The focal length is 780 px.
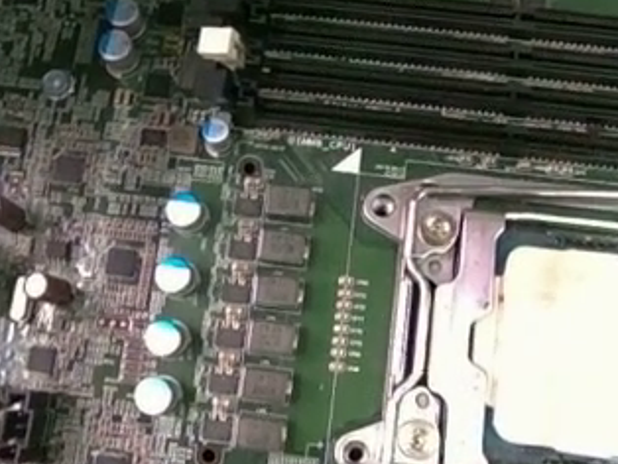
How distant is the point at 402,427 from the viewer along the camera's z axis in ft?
0.554

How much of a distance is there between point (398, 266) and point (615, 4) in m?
0.085

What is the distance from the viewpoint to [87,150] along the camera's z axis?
7.43 inches

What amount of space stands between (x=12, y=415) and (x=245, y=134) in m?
0.082

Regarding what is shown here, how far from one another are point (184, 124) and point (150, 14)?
31 mm

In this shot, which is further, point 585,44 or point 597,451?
point 585,44

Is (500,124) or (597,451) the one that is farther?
(500,124)

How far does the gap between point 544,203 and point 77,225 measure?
109 mm

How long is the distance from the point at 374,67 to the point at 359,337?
0.065 m

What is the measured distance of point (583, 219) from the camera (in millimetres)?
177

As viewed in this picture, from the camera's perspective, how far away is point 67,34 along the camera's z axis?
0.640 ft

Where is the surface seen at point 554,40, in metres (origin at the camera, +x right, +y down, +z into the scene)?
(0.060, -0.047, 0.189)

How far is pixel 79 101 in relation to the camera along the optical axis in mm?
191

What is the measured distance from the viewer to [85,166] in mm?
187

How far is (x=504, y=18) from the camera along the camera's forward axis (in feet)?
0.620

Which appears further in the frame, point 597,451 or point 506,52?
point 506,52

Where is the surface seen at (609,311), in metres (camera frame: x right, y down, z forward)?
(0.066, 0.017, 0.170)

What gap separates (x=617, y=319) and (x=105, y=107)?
0.423 ft

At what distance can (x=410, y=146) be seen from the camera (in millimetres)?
186

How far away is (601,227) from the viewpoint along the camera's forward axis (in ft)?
0.578

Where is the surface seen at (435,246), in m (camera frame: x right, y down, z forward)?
(0.029, 0.003, 0.177)
